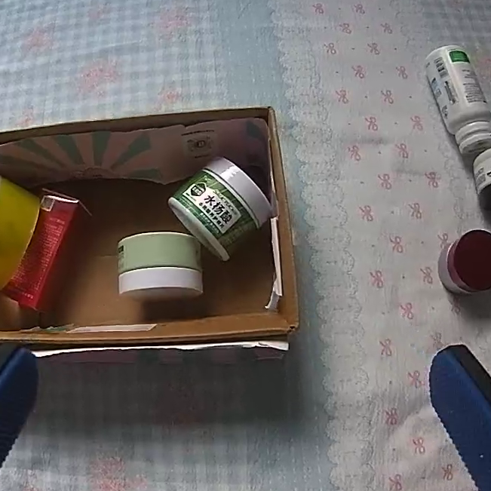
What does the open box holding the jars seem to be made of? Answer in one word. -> Cardboard
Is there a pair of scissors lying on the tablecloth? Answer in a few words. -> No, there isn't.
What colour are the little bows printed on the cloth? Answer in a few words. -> Pink
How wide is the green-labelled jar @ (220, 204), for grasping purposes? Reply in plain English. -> About 61 millimeters.
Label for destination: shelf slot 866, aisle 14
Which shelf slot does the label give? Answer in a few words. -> Shelf slot 866
